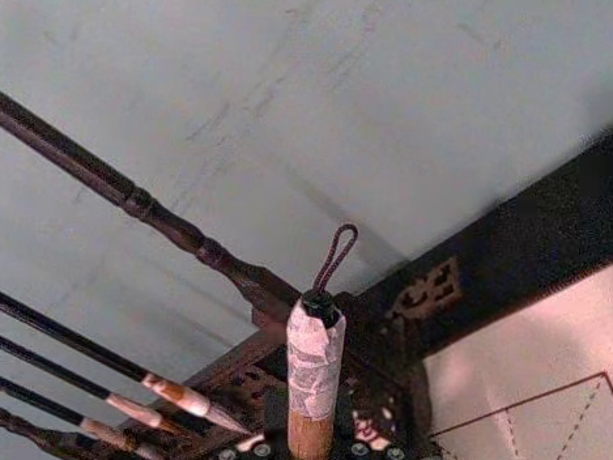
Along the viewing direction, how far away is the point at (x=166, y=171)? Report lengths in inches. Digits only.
14.5
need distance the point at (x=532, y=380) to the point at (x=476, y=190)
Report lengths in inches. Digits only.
5.7
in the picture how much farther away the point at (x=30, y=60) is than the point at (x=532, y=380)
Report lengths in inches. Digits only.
2.1
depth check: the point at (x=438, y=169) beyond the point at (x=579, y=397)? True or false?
True
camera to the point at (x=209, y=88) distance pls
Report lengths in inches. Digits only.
12.7
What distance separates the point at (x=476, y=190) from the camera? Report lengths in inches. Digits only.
14.3
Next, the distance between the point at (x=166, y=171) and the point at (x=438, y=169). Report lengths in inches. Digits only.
7.5
